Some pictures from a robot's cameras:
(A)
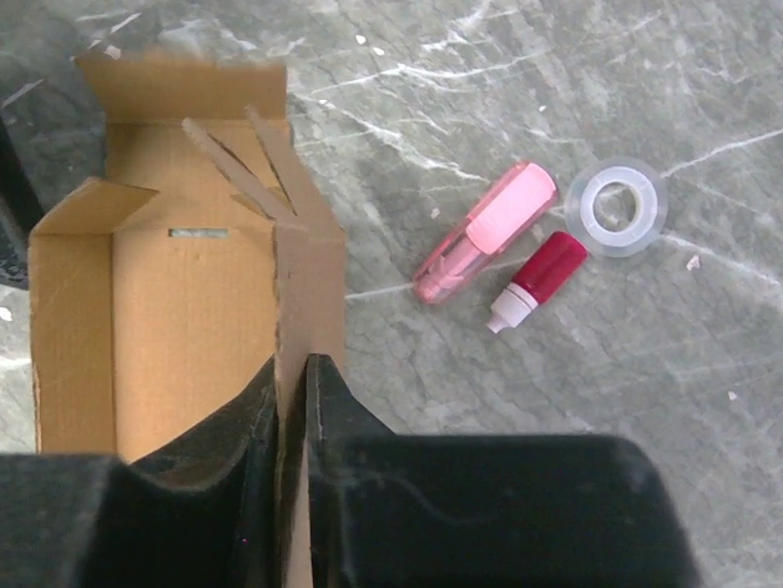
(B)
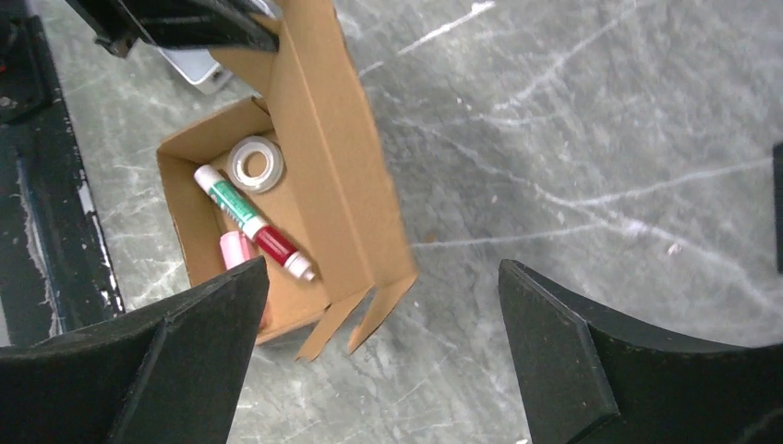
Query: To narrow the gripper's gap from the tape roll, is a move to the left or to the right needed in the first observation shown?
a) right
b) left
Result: a) right
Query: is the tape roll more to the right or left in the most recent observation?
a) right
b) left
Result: b) left
